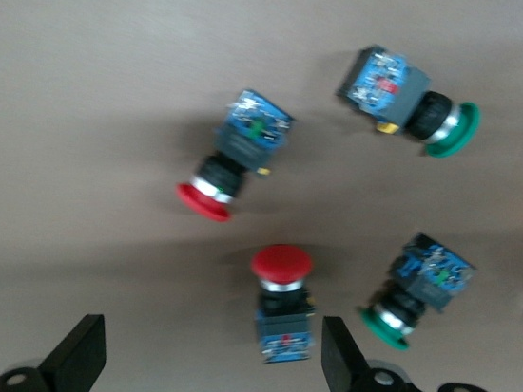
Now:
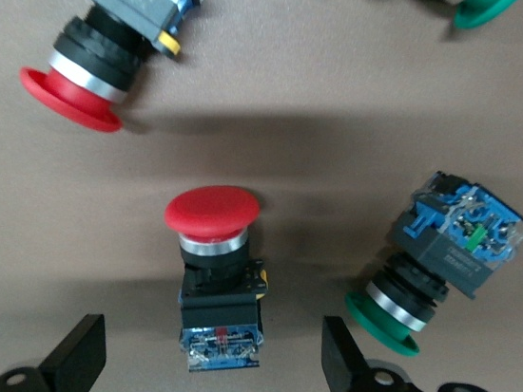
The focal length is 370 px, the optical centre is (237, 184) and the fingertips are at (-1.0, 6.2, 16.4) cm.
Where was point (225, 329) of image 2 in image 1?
[288, 336]
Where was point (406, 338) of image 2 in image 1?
[400, 339]
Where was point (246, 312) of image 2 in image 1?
[301, 325]
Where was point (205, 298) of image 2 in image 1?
[277, 317]
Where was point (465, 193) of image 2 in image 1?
[435, 249]
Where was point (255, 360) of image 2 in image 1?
[306, 355]
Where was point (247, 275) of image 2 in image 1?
[303, 302]
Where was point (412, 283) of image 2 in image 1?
[403, 305]
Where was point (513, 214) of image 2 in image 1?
[464, 263]
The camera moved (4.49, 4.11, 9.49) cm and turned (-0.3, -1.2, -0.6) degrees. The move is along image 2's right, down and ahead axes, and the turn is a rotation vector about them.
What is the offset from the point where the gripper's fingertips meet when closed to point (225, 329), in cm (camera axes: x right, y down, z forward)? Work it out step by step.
Match in image 1: (288, 336)
Lens distortion: small
Without the rotation = (288, 336) rotated by (0.3, 1.2, 0.6) degrees = (294, 335)
Parallax in x = 294 - 225 = 69 px
Pixels from centre = 294 - 237 = 57 px
Depth = (focal length * move right - pixels from centre * move ahead) / parallax = (370 * 4.49 - 57 * 9.49) / 69 = (1661.3 - 540.93) / 69 = 1120.37 / 69 = 16.2 cm
Right of the camera = (x - centre x) * depth / focal length = (225 - 237) * 16.2 / 370 = -0.5 cm
Down from the camera = (y - centre y) * depth / focal length = (329 - 184) * 16.2 / 370 = 6.3 cm
From the fingertips = (right, down, depth) - fingertips = (-0.5, 6.3, 16.2) - (-1.0, 6.2, 16.4) = (0.5, 0.1, -0.2) cm
Is that point where the fingertips would close? yes
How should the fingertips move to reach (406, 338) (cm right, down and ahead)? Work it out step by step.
Match in image 1: (400, 339)
Lens distortion: small
Without the rotation = (400, 339) rotated by (0.3, 1.2, 0.6) degrees = (407, 340)
Parallax in y = 340 - 338 = 2 px, too small to triangulate
Estimated depth ≈ 16.9 cm
Right of the camera = (x - centre x) * depth / focal length = (406 - 237) * 16.9 / 370 = 7.7 cm
Down from the camera = (y - centre y) * depth / focal length = (338 - 184) * 16.9 / 370 = 7.0 cm
From the fingertips = (right, down, depth) - fingertips = (7.7, 7.0, 16.9) - (-1.0, 6.2, 16.4) = (8.7, 0.8, 0.5) cm
Is that point where the fingertips would close? no
